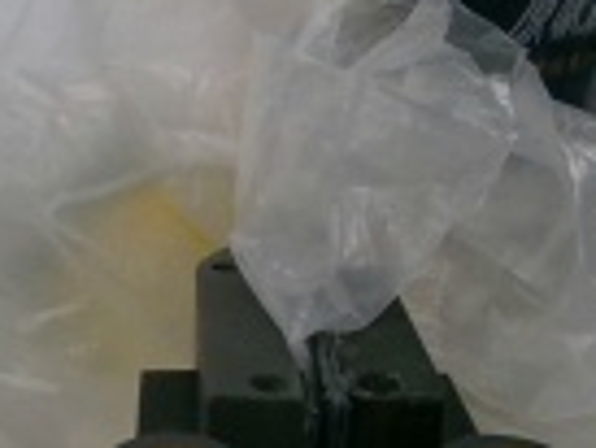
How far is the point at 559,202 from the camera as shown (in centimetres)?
11.9

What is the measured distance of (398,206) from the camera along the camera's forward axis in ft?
0.339

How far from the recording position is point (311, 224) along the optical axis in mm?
103

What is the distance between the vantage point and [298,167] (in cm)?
10.6

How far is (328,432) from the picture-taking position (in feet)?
0.283

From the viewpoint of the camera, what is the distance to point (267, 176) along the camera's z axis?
10.7 centimetres

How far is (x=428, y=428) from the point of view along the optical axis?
0.277 ft

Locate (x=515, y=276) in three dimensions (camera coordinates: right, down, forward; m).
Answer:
(0.026, 0.007, 0.118)

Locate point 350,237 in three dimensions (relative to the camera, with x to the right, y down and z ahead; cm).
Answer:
(0.5, 0.2, 10.2)

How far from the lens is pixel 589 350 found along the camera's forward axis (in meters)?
0.118

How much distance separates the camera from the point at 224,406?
82mm

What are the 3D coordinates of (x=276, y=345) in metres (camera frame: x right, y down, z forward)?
(-0.002, 0.012, 0.093)
